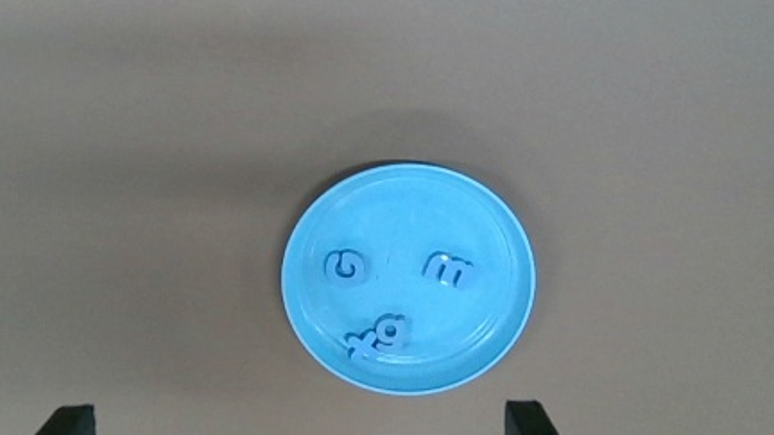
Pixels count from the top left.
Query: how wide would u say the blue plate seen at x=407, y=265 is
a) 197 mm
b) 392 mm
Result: a) 197 mm
